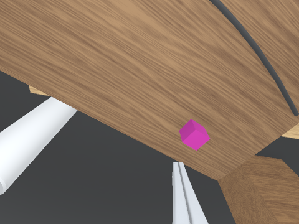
> If I wanted my jaws lined up with the block, how far would I slide sideways? Answer in a sentence.
With respect to the gripper tips, the lateral displacement of the block is 3.6 centimeters right.
> Would the block remain out ahead of the end effector after it moves 6 centimeters forward? (Y/N)
Y
